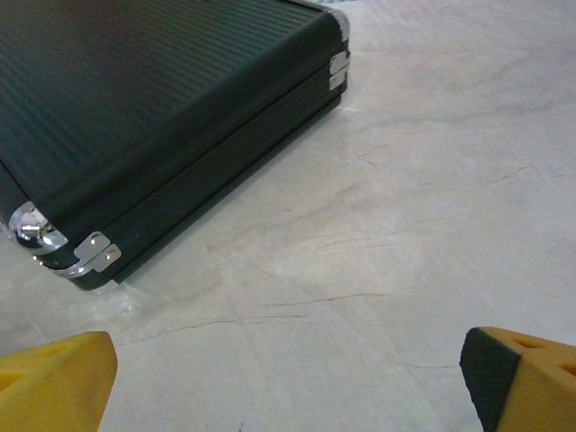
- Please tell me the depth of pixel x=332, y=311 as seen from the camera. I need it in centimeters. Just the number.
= 17
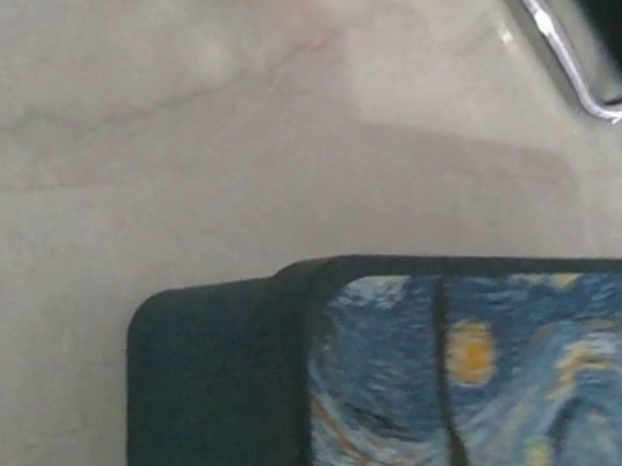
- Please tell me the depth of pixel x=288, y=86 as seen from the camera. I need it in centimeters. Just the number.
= 22
